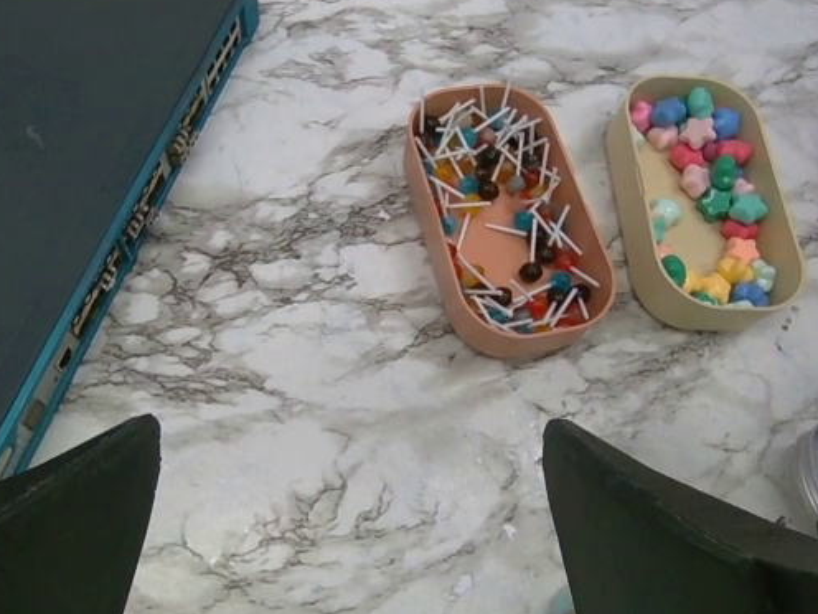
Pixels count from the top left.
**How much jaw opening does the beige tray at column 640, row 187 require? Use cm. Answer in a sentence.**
The width across the beige tray at column 640, row 187 works out to 11.3 cm.

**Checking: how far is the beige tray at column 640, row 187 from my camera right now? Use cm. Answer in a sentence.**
The range from the camera to the beige tray at column 640, row 187 is 42.9 cm.

